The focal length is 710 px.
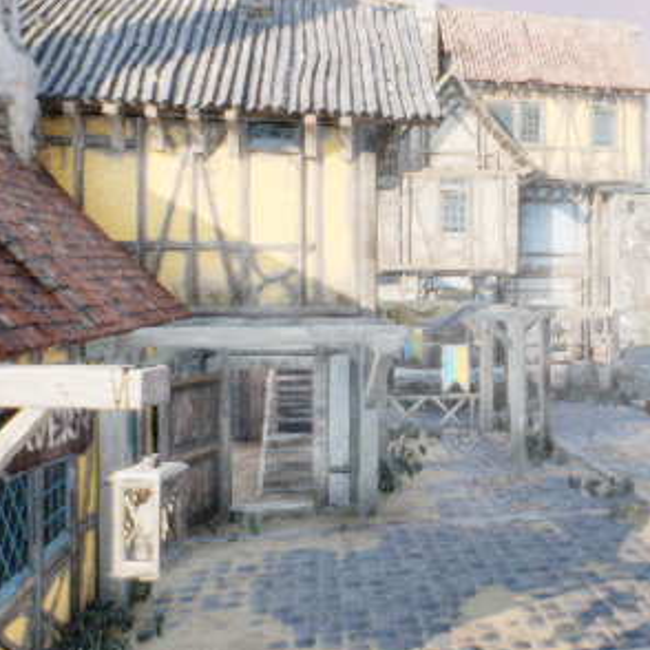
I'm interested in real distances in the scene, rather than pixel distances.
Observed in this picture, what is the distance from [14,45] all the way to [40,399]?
7.35 m

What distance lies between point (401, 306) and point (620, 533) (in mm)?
5898

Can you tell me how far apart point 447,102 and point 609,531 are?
15.4 metres

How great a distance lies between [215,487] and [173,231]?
146 inches

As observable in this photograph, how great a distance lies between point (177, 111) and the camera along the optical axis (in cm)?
1040

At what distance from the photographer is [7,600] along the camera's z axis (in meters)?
5.85

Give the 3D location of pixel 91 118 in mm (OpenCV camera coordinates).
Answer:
(-3101, -2915, 10681)

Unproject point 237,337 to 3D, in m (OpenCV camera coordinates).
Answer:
(-0.82, 0.11, 7.75)

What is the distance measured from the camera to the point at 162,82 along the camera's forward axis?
1054 cm

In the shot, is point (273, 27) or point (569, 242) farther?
point (569, 242)

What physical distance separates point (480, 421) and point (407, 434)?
6.06ft

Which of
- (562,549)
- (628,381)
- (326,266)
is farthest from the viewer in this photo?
(628,381)

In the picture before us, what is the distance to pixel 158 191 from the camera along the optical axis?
10726mm

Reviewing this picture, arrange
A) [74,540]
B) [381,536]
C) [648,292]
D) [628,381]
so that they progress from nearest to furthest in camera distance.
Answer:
[74,540] → [381,536] → [628,381] → [648,292]

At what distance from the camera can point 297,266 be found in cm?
1076

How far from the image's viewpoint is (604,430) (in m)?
16.2

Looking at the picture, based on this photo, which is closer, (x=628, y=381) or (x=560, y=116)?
(x=560, y=116)

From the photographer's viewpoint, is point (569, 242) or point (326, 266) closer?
point (326, 266)

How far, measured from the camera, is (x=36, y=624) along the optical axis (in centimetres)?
642

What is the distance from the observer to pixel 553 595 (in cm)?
749

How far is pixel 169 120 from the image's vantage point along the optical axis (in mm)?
10680

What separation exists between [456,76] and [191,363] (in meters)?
13.6

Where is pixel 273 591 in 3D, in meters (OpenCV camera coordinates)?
(-0.47, 2.93, 8.28)
